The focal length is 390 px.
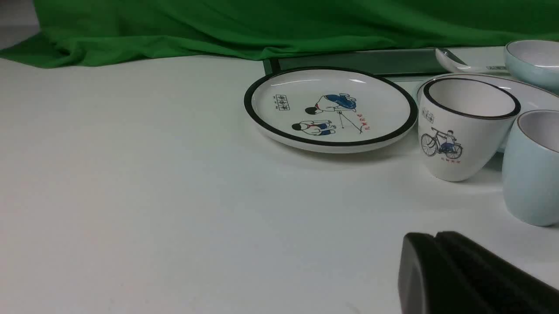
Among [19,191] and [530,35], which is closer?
[19,191]

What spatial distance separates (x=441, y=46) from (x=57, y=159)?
0.560 m

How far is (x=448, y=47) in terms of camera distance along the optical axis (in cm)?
63.2

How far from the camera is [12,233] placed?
29.8 cm

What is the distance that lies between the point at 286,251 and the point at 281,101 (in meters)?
0.216

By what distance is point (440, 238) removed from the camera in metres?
0.111

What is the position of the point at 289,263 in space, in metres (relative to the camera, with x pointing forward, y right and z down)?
(0.283, 0.006, 0.073)

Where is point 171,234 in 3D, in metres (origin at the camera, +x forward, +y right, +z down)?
(0.302, -0.083, 0.056)

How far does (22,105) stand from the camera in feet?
1.482

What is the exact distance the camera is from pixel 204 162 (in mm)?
377

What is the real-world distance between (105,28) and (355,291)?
0.493m

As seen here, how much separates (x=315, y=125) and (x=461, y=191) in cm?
15.6

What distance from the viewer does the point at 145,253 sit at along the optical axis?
287mm

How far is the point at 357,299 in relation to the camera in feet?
0.855

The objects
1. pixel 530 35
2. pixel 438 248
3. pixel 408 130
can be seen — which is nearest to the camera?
pixel 438 248

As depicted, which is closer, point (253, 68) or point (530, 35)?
point (253, 68)

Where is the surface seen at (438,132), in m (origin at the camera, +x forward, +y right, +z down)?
(0.327, 0.130, -0.024)

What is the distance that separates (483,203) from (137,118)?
0.357 metres

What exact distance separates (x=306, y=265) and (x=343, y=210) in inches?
2.65

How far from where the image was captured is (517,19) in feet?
2.104

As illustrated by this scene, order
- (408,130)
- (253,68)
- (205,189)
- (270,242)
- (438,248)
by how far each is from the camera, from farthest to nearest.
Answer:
1. (253,68)
2. (408,130)
3. (205,189)
4. (270,242)
5. (438,248)

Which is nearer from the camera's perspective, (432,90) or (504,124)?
(504,124)

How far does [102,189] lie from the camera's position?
1.118ft
